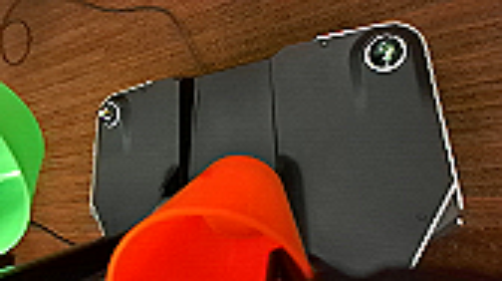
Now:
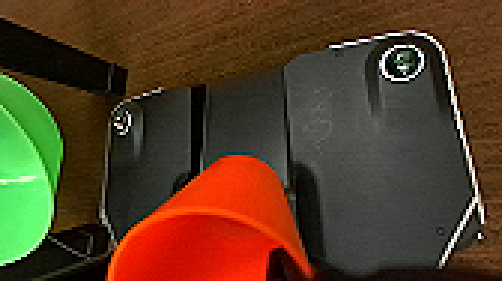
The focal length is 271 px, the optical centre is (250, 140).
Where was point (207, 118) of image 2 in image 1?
[196, 110]
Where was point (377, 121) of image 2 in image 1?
[361, 112]
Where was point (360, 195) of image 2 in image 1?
[344, 184]
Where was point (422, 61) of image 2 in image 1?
[404, 51]
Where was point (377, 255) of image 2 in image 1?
[361, 242]
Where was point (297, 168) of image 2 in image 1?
[283, 159]
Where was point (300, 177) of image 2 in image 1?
[286, 168]
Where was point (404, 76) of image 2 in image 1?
[387, 67]
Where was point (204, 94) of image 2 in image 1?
[192, 87]
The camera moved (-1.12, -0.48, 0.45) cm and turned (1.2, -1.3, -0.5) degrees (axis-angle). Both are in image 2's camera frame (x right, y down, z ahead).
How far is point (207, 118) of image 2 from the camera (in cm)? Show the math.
Match in image 1: (196, 110)
Lens distortion: small
With the camera's turn undone = (196, 110) rotated by (-1.2, 1.3, 0.5) degrees = (203, 115)
Disparity in x = 203 - 207 = -4 px, too small to triangulate
Depth by eye ≈ 57.0 cm
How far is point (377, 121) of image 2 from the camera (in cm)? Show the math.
Match in image 1: (361, 112)
Lens distortion: small
With the camera's turn undone = (361, 112) rotated by (-1.2, 1.3, 0.5) degrees = (368, 118)
Disparity in x = 368 - 377 = -9 px, too small to triangulate
Depth by eye ≈ 38.9 cm
